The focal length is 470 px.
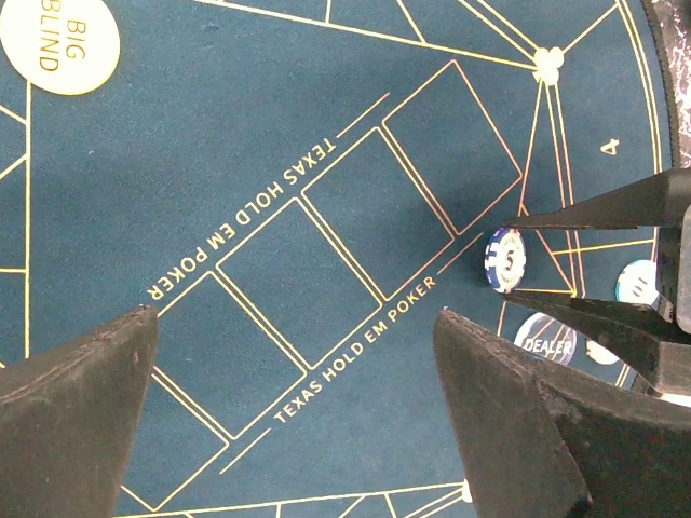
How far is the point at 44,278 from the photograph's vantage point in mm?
222

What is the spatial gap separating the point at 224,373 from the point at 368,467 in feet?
0.40

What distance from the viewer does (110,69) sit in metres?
0.22

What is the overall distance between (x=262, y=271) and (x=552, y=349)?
0.716 ft

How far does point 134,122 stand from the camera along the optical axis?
0.23m

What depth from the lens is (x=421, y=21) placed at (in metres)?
0.27

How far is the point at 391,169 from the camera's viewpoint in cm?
28.2

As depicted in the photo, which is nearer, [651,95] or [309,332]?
[309,332]

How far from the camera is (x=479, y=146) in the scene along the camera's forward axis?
11.85 inches

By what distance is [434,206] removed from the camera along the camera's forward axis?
0.30 m

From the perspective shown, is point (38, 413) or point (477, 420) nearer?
point (38, 413)

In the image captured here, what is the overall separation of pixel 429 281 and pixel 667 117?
0.21 m

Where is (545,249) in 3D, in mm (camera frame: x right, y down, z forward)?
(137, -6, 334)

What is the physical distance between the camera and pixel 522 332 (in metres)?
0.34

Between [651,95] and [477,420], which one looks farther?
[651,95]

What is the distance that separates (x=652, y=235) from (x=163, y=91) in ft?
1.16

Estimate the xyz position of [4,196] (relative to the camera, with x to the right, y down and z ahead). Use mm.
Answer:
(-164, -30, 209)

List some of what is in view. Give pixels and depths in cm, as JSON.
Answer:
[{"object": "yellow BIG BLIND button", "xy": [59, 43], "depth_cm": 20.4}, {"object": "DEALER button", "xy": [545, 337], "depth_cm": 34.3}]
